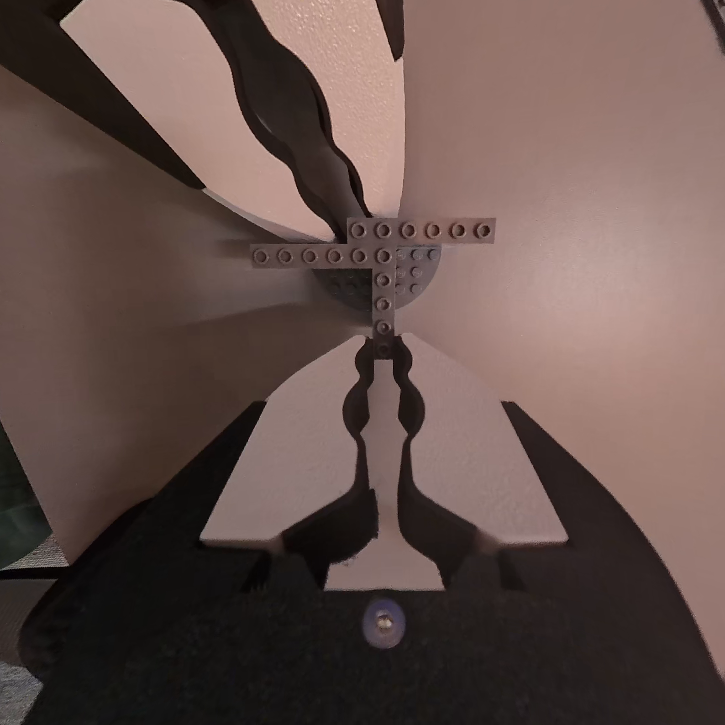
I want to know how far pixel (345, 7) is from the camera.
1. 15 cm
2. 24 cm
3. 5 cm
4. 9 cm
4. 9 cm

Depth of pixel (201, 38) from the viewer?
1. 3 cm
2. 9 cm
3. 5 cm
2. 9 cm

What's the camera's distance to pixel (391, 464)?
1. 13 cm
2. 21 cm
3. 34 cm
4. 8 cm
2. 21 cm

